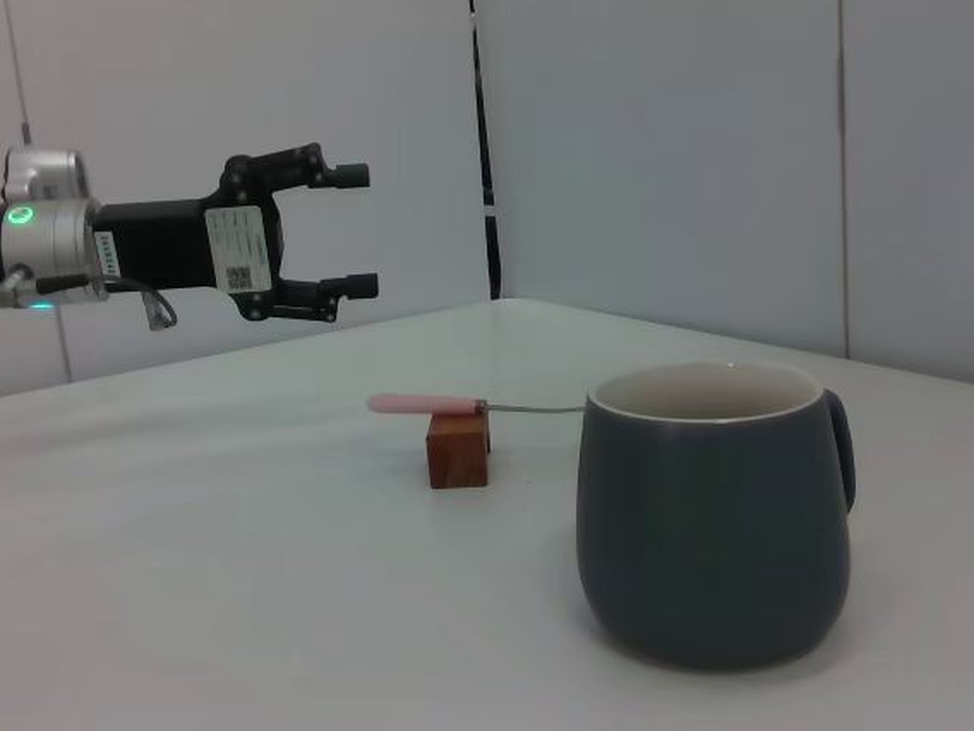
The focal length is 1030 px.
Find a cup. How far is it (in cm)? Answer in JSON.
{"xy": [717, 474], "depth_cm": 32.6}
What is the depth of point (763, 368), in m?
0.386
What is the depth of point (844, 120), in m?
0.681
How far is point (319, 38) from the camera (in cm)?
91.5
